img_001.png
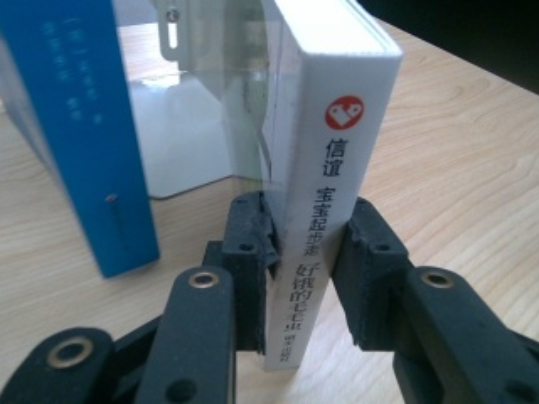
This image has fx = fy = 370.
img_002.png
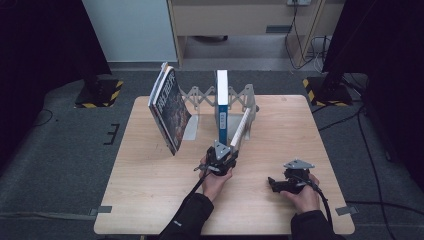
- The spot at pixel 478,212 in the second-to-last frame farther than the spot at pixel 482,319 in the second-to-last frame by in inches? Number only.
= 6.5
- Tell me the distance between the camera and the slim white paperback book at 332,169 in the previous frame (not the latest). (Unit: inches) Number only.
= 2.8
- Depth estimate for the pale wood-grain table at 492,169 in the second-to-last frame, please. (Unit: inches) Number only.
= 10.3
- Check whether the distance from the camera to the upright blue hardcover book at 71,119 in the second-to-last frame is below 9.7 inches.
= Yes
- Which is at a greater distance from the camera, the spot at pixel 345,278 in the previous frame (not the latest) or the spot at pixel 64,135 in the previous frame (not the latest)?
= spot at pixel 64,135 in the previous frame (not the latest)
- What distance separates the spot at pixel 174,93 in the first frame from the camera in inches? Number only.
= 11.1
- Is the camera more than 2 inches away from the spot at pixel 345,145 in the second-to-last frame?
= Yes
